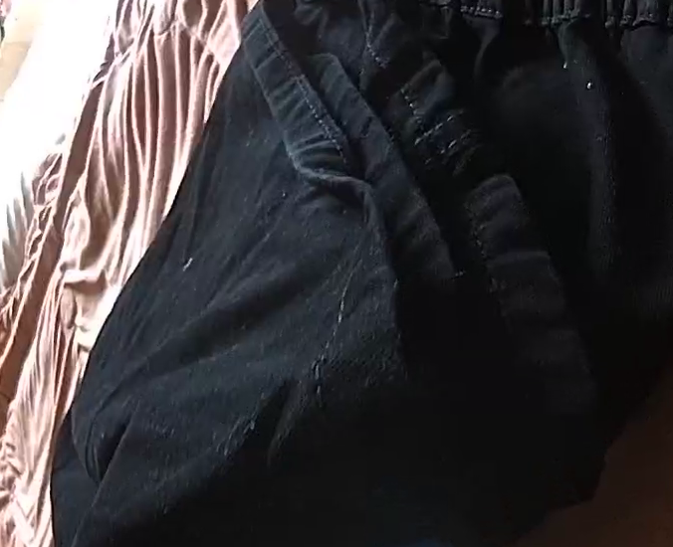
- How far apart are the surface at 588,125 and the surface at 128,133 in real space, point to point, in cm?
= 60.7
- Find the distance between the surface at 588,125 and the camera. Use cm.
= 14.6
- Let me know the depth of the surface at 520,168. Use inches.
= 6.1
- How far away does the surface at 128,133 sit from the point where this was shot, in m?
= 0.667
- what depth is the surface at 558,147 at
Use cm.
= 15.0
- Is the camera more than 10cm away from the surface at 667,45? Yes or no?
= Yes.
